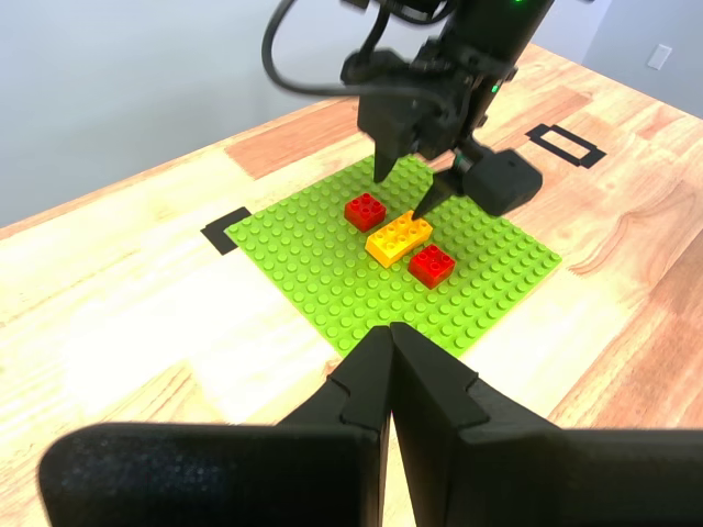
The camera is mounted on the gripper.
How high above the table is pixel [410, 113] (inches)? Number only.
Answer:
7.2
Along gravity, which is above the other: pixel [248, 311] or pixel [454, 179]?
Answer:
pixel [454, 179]
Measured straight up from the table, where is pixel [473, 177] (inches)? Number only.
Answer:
5.5
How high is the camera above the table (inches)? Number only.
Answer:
13.0
